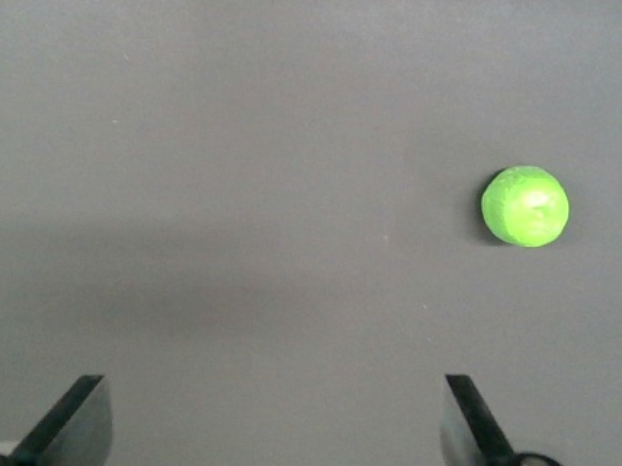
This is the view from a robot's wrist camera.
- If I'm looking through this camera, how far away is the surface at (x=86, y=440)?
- 0.138 metres
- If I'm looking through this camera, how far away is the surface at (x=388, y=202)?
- 0.565 metres
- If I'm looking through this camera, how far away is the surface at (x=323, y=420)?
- 0.628 metres
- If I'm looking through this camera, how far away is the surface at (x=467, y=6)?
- 0.517 metres
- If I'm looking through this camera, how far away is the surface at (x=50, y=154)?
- 0.549 metres
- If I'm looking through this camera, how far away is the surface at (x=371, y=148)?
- 0.551 metres
